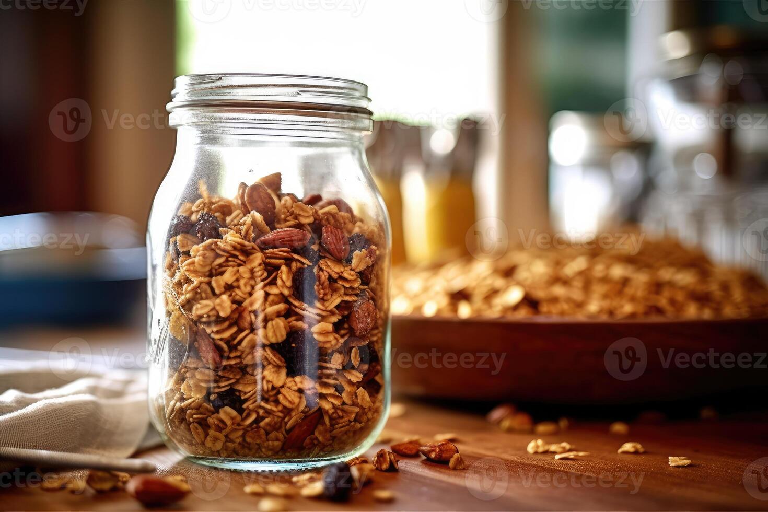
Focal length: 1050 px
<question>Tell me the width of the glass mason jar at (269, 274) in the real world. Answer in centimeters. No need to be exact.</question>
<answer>Close to 8 centimeters.</answer>
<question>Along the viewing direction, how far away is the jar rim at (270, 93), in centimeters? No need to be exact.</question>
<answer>Estimated at 37 centimeters.</answer>
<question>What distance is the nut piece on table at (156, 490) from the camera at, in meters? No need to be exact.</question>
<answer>The camera is 0.33 meters from the nut piece on table at (156, 490).</answer>
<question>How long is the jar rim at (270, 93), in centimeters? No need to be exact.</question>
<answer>It measures roughly 7 centimeters.</answer>
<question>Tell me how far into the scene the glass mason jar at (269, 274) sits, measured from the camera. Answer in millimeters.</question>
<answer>Looks like 350 millimeters.</answer>
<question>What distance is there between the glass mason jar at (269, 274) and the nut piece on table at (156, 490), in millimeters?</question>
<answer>Looks like 78 millimeters.</answer>
